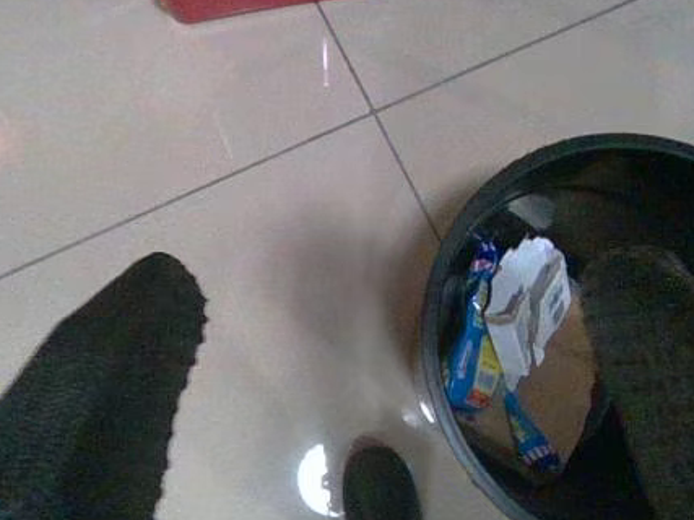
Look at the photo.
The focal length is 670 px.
the spot at (179, 78) to the spot at (347, 353) straight line (mm): 335
depth to the spot at (134, 285) (mm): 92
more distant: the spot at (179, 78) or the spot at (535, 450): spot at (179, 78)
depth at the spot at (320, 277) (mm): 645
depth to the spot at (347, 353) (mm): 632
estimated depth of the spot at (368, 447) (mm): 621
